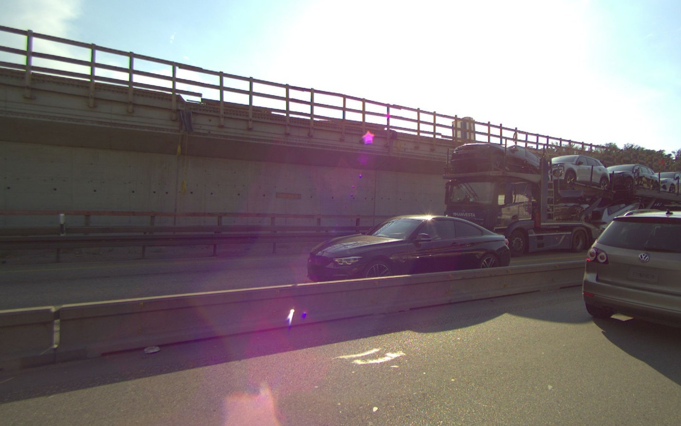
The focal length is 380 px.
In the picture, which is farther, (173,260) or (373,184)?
(373,184)

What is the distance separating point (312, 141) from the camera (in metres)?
16.5

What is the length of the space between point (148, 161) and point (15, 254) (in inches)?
200

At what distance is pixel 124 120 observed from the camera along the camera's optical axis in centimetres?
1296

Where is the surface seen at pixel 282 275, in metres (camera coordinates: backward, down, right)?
(-8.23, 1.31, -1.25)

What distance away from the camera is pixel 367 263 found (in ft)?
21.2

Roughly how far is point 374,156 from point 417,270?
13.1 m

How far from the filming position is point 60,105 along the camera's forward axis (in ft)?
39.6

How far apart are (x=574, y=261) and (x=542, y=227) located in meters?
10.7

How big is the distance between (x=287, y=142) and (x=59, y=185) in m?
8.25

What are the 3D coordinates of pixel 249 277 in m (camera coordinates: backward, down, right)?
(-7.97, 1.31, -1.91)

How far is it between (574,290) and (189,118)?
43.5 feet

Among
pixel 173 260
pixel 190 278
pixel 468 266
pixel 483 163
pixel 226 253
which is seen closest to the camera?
pixel 468 266

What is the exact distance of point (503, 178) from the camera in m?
12.8

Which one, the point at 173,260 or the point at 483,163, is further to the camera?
the point at 483,163

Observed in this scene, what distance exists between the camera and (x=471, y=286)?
261 inches

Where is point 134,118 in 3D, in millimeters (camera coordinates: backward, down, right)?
(-13096, -3148, -7139)

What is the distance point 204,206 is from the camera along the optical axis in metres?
15.4

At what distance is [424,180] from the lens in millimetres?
21392

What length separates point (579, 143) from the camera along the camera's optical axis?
89.2ft

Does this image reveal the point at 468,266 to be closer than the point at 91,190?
Yes

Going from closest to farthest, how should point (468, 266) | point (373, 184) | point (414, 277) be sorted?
point (414, 277), point (468, 266), point (373, 184)

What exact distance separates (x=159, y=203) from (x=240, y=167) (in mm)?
3439
